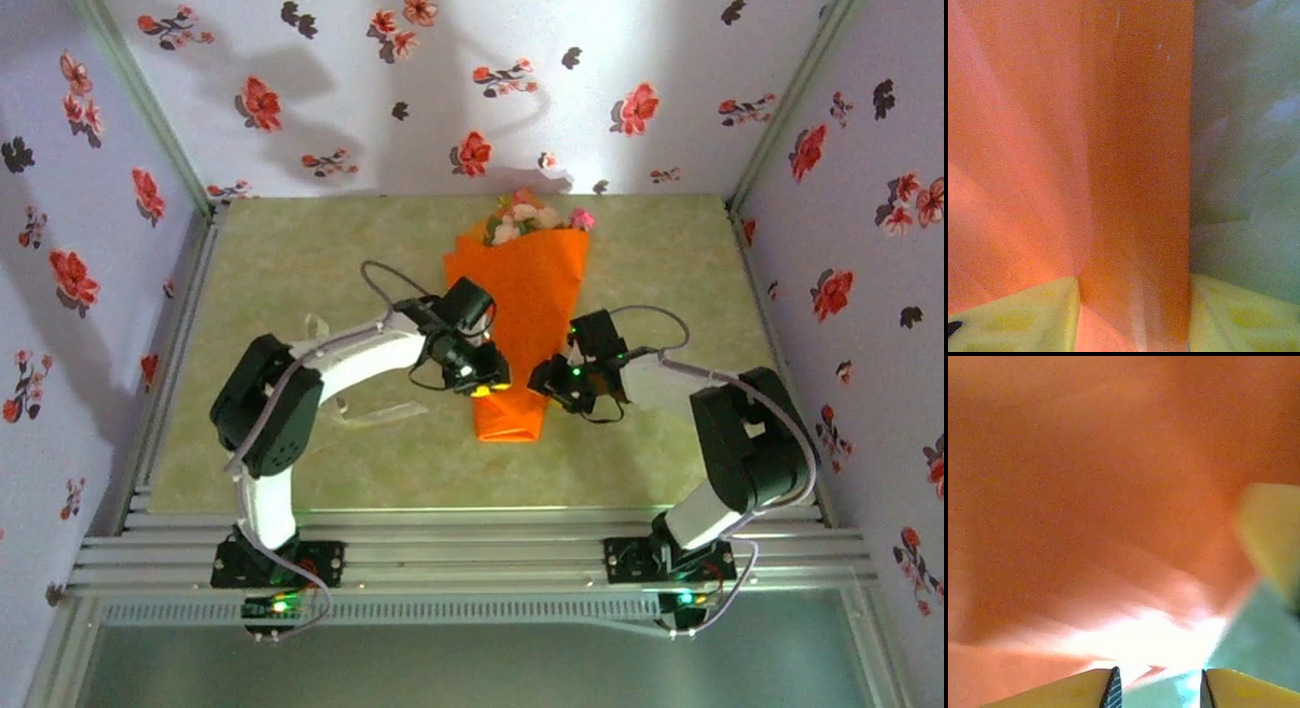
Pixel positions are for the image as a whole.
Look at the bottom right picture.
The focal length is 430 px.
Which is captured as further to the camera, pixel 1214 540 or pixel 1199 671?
pixel 1199 671

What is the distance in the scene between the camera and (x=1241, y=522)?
0.461 ft

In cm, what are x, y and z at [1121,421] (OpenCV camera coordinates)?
(-0.1, -3.5, 13.5)

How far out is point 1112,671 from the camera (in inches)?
3.41

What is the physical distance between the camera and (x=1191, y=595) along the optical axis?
182mm

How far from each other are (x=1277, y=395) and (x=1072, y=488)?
0.289 ft

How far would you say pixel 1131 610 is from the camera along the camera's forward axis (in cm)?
16.7

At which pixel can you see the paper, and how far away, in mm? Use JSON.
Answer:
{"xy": [1056, 451], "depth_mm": 129}

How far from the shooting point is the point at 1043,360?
0.117 metres

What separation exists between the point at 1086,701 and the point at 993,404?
0.264 ft

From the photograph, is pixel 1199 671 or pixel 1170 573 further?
pixel 1199 671

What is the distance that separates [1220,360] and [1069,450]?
0.060 metres

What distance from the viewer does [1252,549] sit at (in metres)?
0.132

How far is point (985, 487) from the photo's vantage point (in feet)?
0.405

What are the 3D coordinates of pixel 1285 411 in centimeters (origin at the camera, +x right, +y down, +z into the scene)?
(6.4, -4.8, 16.7)

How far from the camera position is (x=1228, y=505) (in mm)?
172

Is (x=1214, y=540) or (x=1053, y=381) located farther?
(x=1214, y=540)

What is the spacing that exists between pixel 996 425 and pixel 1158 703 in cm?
15.2
